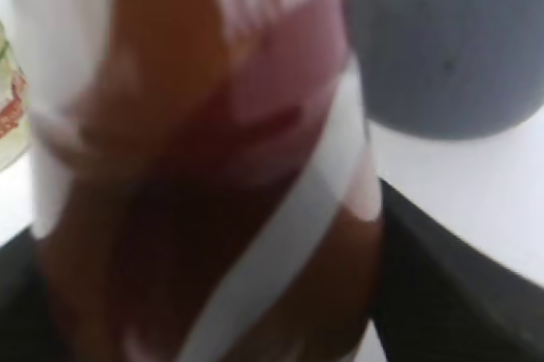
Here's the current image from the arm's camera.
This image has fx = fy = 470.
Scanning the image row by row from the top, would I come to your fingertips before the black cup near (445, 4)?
No.
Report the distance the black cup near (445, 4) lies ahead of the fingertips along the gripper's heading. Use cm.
Still 4.0cm.
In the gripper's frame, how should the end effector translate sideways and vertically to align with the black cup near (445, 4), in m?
It's 0.064m right and 0.046m up in the gripper's frame.
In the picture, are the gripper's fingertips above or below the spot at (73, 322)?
The gripper's fingertips appear above the spot at (73, 322) in the picture.
